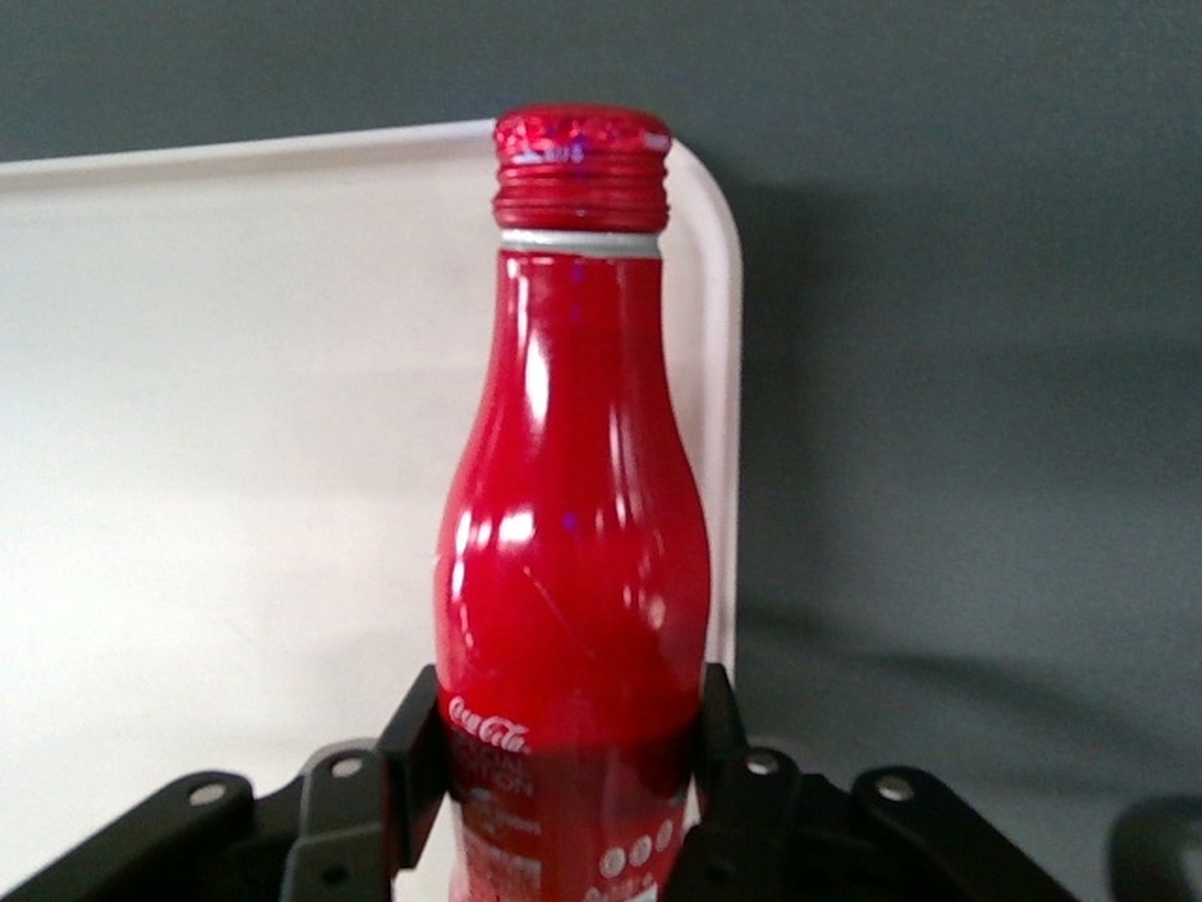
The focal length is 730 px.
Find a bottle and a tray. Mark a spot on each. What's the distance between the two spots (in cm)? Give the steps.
Bottle: at (573, 549), depth ≈ 10.8 cm
Tray: at (245, 327), depth ≈ 19.4 cm
Gap in the image plane ≈ 10.5 cm
Depth gap = 19.4 - 10.8 = 8.6 cm
Total distance = sqrt(gap in the image plane^2 + depth gap^2) = sqrt(10.5^2 + 8.6^2) = 13.6 cm
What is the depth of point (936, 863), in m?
0.084
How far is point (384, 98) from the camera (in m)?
0.178
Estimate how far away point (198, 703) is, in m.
0.217
